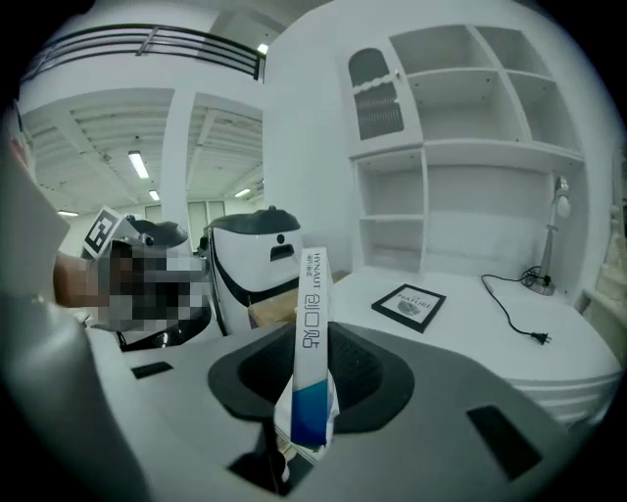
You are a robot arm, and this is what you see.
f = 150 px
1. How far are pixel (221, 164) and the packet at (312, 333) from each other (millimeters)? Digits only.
4214
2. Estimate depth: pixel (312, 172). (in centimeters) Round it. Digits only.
102
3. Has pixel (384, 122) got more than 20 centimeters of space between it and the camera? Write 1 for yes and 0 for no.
1
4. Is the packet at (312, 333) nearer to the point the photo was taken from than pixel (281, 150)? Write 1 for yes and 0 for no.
1
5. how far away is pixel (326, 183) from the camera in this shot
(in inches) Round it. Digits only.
38
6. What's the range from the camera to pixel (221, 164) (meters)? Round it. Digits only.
2.98
